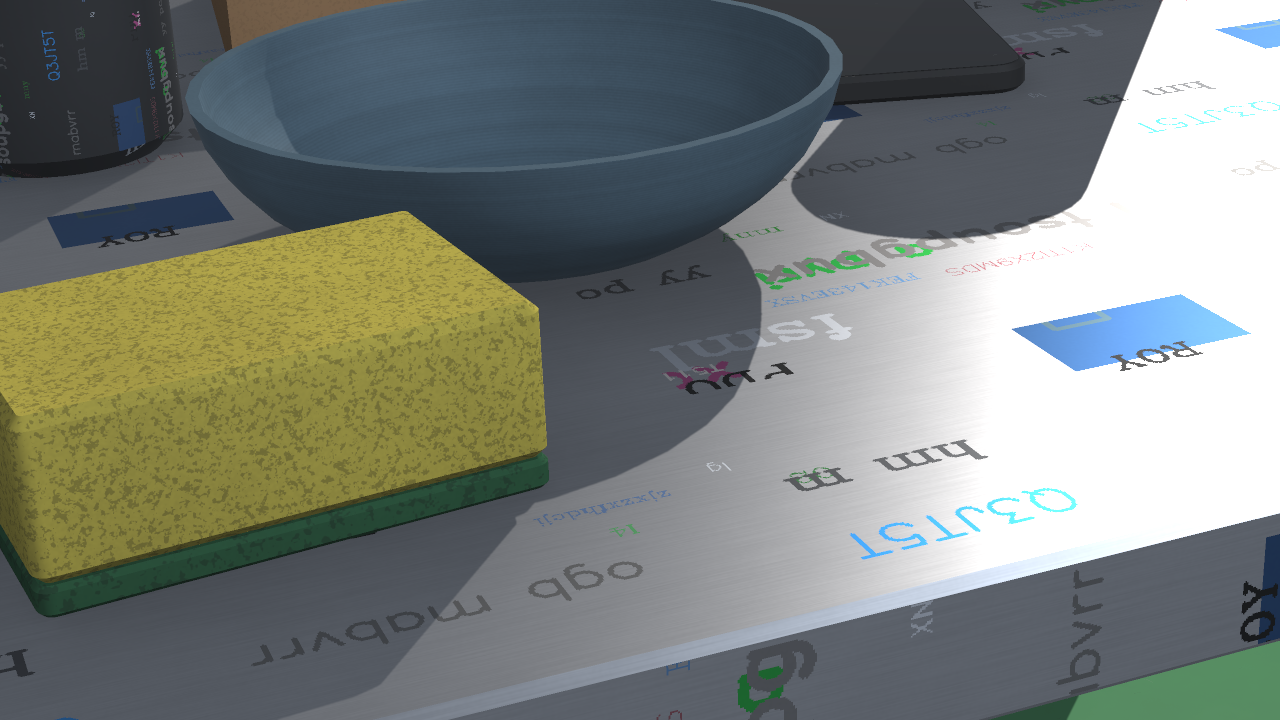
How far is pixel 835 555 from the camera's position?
1.261 ft

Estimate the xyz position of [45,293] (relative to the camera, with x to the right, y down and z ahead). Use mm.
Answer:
(-109, -12, 412)

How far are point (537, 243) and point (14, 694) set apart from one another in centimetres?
15.9

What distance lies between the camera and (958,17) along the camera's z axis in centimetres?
67.4

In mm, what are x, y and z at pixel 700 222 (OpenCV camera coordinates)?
(13, -30, 486)

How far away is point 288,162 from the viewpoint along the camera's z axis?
46.8 cm

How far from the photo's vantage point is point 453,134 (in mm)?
580

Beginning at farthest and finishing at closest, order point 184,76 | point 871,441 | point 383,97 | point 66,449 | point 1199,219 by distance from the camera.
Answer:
point 184,76
point 383,97
point 1199,219
point 871,441
point 66,449

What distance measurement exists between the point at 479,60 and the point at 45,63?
111 millimetres

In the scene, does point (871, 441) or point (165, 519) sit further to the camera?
point (871, 441)

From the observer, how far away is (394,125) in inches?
22.66

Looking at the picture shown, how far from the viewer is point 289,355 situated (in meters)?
0.381

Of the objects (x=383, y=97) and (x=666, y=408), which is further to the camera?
(x=383, y=97)

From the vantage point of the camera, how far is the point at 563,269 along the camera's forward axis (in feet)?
1.592

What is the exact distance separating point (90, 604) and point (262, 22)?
304mm

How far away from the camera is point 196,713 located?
0.346 m

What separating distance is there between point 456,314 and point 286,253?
49mm
